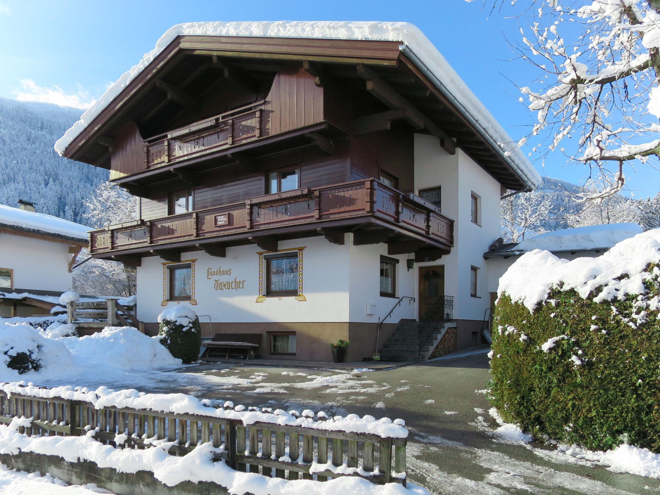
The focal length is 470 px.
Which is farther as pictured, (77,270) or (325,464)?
(77,270)

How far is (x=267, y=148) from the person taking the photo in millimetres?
17156

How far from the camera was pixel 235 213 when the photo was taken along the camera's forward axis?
1703cm

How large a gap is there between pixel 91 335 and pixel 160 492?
11430 millimetres

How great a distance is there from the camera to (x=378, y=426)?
384 cm

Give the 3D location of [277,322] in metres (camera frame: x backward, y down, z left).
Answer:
(-17.27, 2.72, 1.91)

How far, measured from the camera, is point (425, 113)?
17078 mm

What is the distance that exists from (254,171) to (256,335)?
625 cm

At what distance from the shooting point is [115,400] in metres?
5.23

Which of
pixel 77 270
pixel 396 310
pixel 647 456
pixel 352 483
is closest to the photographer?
pixel 352 483

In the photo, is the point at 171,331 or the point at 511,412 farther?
the point at 171,331

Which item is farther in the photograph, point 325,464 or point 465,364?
point 465,364

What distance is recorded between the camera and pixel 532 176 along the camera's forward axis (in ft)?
77.0

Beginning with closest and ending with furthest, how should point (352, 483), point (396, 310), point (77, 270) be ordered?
point (352, 483)
point (396, 310)
point (77, 270)

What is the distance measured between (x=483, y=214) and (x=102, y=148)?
60.0 ft

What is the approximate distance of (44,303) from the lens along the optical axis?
73.4 ft

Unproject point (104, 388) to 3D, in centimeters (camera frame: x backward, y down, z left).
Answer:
(-560, 167, 267)

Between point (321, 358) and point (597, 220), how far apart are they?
44.0 m

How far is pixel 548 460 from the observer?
5562 mm

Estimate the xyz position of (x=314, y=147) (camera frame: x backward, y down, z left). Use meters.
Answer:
(-16.56, -3.50, 0.56)

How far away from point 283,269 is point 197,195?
18.6 ft

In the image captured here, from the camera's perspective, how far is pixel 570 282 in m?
5.97

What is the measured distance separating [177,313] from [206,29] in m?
10.1
